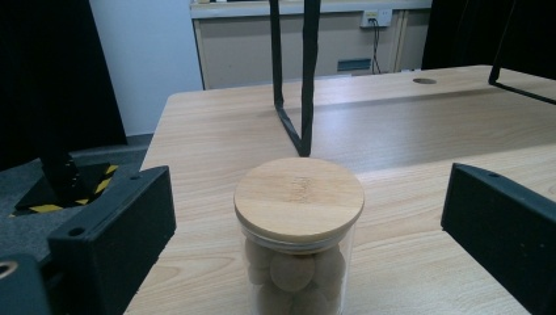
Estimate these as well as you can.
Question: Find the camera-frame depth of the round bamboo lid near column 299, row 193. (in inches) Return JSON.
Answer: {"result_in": 6.1}

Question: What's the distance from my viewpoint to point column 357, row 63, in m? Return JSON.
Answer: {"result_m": 1.781}

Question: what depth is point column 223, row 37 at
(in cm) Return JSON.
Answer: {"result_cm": 154.4}

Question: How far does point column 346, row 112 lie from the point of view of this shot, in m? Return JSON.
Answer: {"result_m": 0.503}

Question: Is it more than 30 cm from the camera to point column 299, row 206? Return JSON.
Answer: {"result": false}

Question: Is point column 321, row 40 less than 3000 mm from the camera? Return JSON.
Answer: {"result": true}

